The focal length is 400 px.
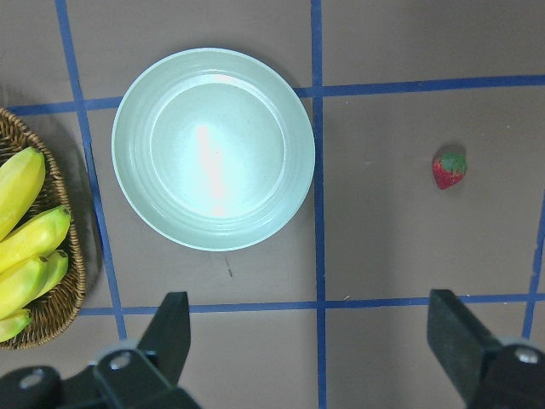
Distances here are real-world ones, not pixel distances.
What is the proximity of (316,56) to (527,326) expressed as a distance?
386 millimetres

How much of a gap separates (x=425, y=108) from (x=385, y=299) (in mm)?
213

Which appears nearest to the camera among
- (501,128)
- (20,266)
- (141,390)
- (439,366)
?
(141,390)

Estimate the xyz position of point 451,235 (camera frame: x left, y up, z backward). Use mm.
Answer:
(-185, -35, -429)

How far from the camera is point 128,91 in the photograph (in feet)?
1.197

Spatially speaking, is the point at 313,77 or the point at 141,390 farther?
the point at 313,77

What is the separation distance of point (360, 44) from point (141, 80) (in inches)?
8.09

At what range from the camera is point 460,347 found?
11.7cm

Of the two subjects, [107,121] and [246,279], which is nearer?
[107,121]

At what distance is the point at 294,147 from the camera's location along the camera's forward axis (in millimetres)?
389

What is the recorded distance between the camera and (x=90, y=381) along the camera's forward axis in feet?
0.313

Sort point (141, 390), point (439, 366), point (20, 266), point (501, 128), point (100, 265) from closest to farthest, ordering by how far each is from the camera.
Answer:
point (141, 390), point (20, 266), point (501, 128), point (100, 265), point (439, 366)

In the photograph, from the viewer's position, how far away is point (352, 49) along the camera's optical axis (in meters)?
0.376

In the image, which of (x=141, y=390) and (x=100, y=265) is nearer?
(x=141, y=390)

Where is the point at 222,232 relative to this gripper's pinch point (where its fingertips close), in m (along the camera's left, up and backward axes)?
(0.071, 0.009, -0.256)

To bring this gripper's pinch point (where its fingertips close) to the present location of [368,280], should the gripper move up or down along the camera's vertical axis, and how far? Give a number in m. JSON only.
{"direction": "down", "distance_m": 0.048}

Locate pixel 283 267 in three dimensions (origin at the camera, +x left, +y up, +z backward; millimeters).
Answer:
(-4, -72, -444)

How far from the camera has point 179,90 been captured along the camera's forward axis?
0.380 metres

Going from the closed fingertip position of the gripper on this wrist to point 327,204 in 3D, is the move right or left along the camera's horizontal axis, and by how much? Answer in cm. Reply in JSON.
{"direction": "right", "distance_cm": 3.9}

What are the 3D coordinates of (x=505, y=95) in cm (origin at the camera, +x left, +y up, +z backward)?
(-21.9, 10.5, -38.5)

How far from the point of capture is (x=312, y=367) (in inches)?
18.98

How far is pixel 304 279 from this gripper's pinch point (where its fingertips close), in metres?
0.292

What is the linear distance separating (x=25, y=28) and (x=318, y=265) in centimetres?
37.6

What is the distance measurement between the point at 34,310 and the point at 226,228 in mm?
242

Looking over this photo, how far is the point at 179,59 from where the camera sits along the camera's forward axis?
360 millimetres

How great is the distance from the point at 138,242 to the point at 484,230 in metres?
0.375

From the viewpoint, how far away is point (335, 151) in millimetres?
404
